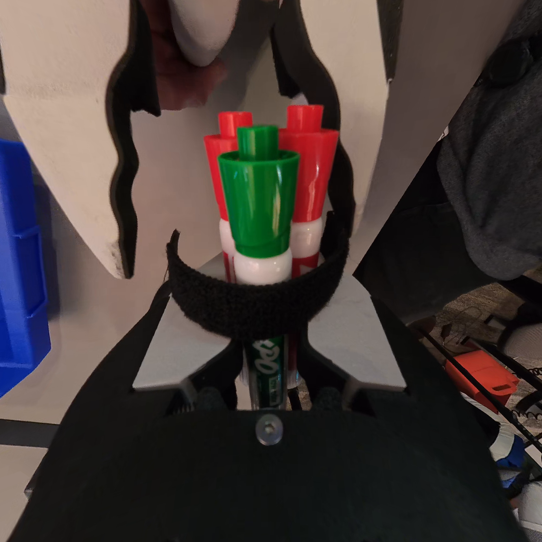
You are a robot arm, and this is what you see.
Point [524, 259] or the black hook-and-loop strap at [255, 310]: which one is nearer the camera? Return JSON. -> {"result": "black hook-and-loop strap at [255, 310]"}
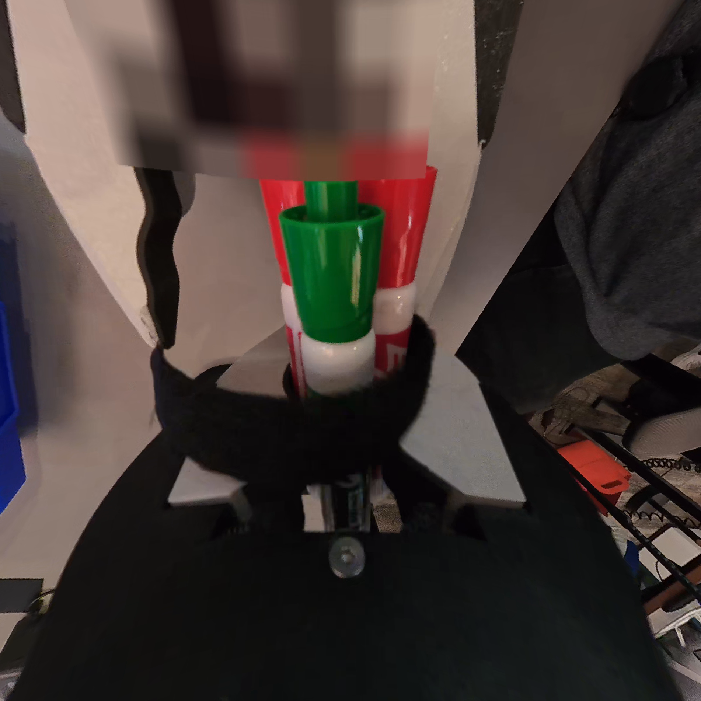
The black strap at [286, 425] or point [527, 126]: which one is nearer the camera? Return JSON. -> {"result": "black strap at [286, 425]"}
